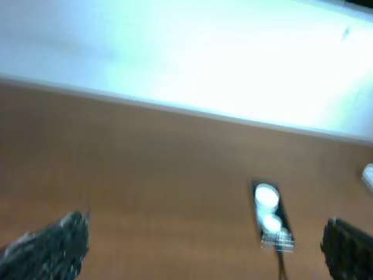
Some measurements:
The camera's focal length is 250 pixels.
> closer to camera: the phone seen at (270, 219) or the spot at (215, 153)?
phone seen at (270, 219)
> closer to camera: the spot at (32, 161) or the spot at (121, 88)?
spot at (32, 161)
> distance camera the spot at (273, 113)
I need it in millimetres.
836
> How far do you reckon the phone seen at (270, 219) is from the spot at (273, 113) in millimetres?
436
> distance from camera to the spot at (102, 93) in millimetres?
788
> Looking at this photo, what's the depth of the spot at (351, 46) in millimetres?
699
> How far is the spot at (351, 46) located from the spot at (121, 88) in millimetres?
697
> How far does the spot at (203, 66) lie from the point of view of this shot in millimetres?
743
